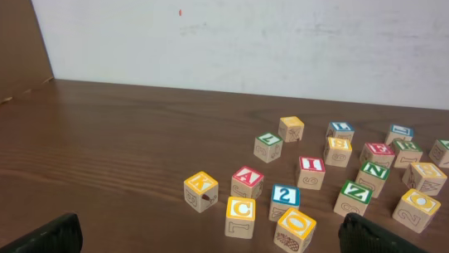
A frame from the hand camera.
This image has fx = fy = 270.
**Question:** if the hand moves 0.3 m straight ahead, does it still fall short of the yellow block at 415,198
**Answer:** Nope.

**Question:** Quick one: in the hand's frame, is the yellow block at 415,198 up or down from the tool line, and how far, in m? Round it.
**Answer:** 0.12 m down.

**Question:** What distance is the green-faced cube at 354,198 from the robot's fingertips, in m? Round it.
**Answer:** 0.26 m.

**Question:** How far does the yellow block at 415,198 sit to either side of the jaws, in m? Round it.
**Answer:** 0.23 m right.

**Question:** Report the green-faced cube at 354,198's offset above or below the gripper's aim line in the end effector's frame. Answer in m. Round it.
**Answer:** 0.12 m down.

